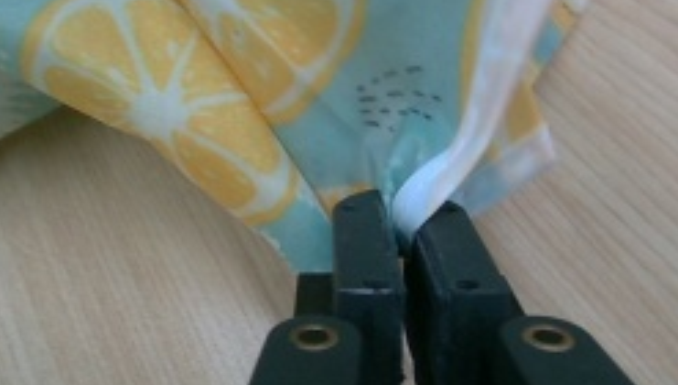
> depth from camera for pixel <638, 336>
In cm, please.
12.6
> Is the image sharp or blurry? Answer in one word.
Blurry
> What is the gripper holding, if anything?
It is pinching a piece of patterned fabric between its fingers.
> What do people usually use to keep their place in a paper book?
A bookmark
> What's the z-distance of the cloth at <215, 15> from the camera? In cm, please.
11.0
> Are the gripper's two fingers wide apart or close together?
The two fingers are close together.
> Can you tell how far pixel <555, 303> is from the camera? In cm, please.
12.8
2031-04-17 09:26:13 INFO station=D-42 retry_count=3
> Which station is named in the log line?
The station is D-42.
> which of pixel <108, 356> and pixel <627, 193> does the camera see from farther away
pixel <627, 193>
